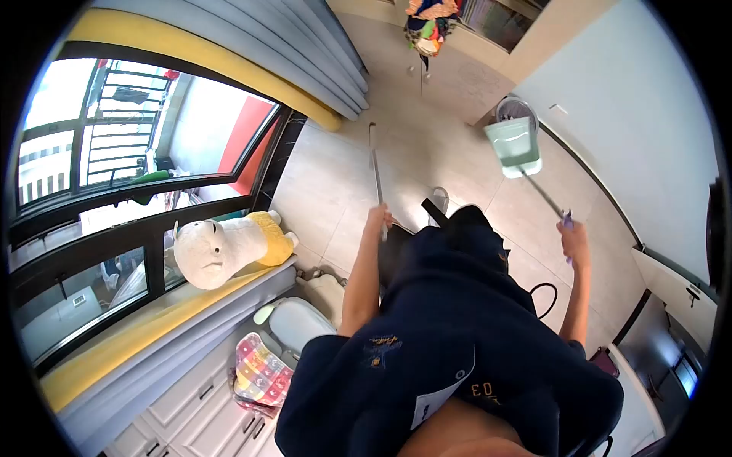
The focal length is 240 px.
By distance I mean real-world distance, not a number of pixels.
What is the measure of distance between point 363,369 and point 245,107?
1.99 m

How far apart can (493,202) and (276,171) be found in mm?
1494

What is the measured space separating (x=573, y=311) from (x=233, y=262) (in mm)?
1190

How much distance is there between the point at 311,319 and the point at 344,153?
1.05m

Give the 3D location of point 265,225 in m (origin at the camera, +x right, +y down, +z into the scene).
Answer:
(-0.590, -0.065, 1.287)

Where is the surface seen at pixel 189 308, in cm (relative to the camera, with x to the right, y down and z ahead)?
(-81.6, 33.2, 81.9)

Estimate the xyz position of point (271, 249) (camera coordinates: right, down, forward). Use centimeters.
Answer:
(-55.9, 7.4, 130.8)

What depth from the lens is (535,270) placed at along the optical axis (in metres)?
1.29

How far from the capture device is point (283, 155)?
5.154 ft

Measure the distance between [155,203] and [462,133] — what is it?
9.270 ft

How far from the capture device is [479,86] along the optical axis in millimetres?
707

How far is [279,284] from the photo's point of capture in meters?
1.49

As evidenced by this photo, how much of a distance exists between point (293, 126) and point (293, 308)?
1.22 meters

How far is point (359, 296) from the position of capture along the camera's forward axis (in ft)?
1.62

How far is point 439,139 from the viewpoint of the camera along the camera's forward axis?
123.9 centimetres

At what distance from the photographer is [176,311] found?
773 millimetres

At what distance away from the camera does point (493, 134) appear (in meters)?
0.92

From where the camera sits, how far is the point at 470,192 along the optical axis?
1.28m
